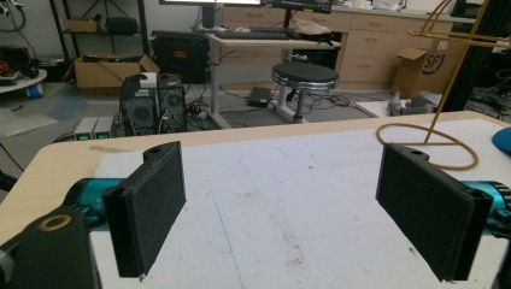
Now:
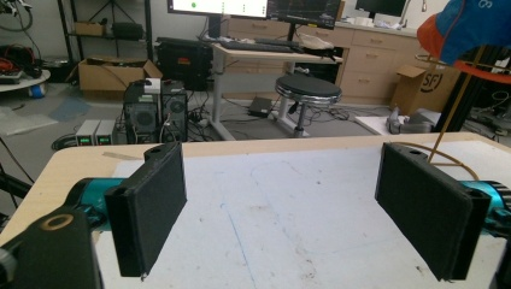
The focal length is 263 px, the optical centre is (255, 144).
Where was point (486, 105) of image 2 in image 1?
[490, 85]
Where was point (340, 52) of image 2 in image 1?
[338, 37]
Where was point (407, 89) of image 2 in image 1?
[409, 72]
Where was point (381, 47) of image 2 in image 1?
[380, 30]
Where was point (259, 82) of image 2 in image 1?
[257, 71]
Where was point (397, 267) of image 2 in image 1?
[388, 250]
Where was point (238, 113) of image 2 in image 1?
[237, 104]
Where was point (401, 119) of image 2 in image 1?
[403, 103]
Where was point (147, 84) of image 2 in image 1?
[143, 79]
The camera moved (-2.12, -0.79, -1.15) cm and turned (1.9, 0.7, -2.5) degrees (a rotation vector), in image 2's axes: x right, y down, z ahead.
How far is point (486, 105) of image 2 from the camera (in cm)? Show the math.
Same point in image 1: (490, 85)
Lens distortion: small
Without the rotation = (490, 85) rotated by (-1.9, -0.7, 2.5) degrees = (485, 105)
Disparity in x = 485 - 486 = -1 px, too small to triangulate
Depth by eye: about 306.1 cm
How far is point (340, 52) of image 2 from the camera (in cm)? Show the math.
Same point in image 1: (338, 37)
Lens distortion: small
Without the rotation = (338, 37) rotated by (-1.9, -0.7, 2.5) degrees = (338, 51)
Disparity in x = 338 - 340 = -2 px, too small to triangulate
Depth by eye: about 279.8 cm
